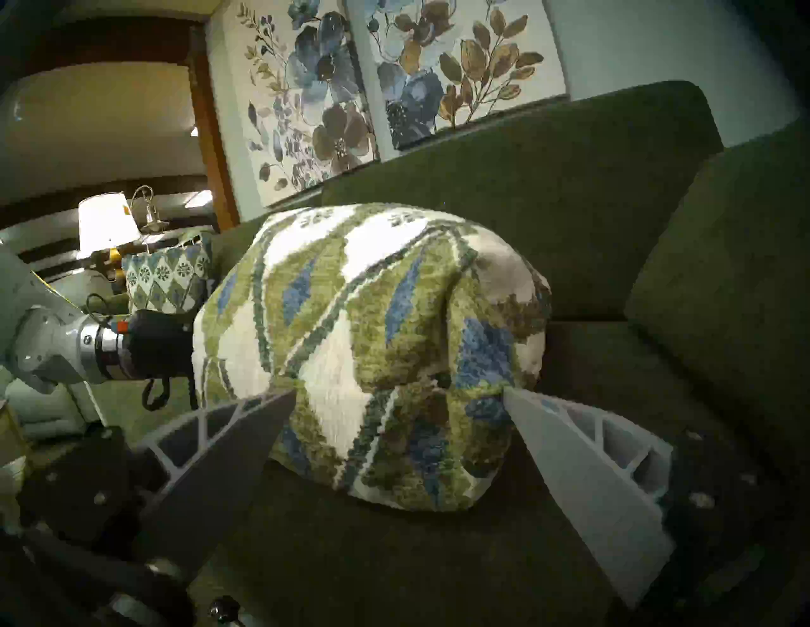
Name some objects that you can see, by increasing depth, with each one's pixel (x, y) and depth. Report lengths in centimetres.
- floral canvas painting: [441, 64]; 91.8 cm
- floral canvas painting: [306, 121]; 129.1 cm

